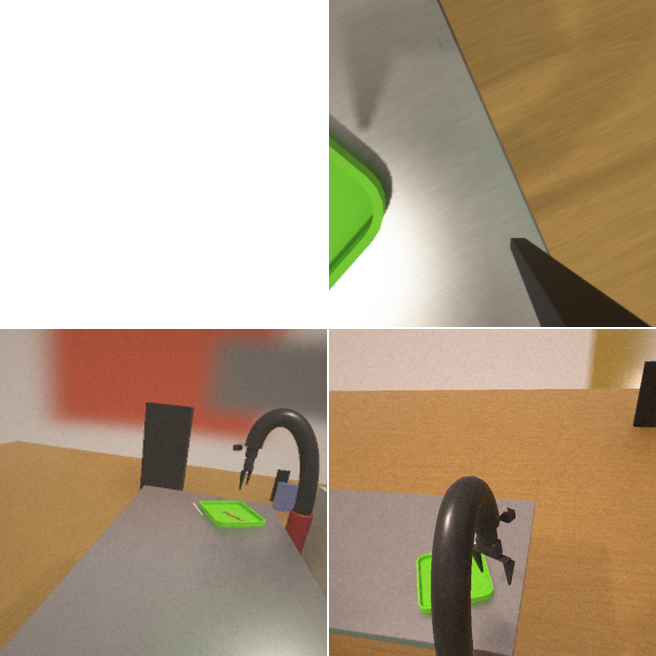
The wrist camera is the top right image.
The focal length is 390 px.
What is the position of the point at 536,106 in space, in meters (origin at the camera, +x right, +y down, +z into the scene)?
(0.120, -0.161, 1.128)

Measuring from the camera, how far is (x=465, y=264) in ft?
0.81

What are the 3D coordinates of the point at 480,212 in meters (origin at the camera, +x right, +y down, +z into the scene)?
(-0.008, 0.030, 0.244)

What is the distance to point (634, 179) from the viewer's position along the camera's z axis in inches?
48.15

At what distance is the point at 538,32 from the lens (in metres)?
1.10

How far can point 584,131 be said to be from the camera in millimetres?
1168

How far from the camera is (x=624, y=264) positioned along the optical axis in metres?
1.26

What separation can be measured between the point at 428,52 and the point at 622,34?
1.05 metres

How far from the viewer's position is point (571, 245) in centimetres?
121.6

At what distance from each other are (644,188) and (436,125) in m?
1.11

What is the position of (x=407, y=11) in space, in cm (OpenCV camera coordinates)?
(-4.9, -8.7, 21.6)

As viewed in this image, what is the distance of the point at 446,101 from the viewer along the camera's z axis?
0.23 m

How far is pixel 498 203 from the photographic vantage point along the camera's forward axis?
24.6 centimetres

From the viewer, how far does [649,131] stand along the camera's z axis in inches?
47.59
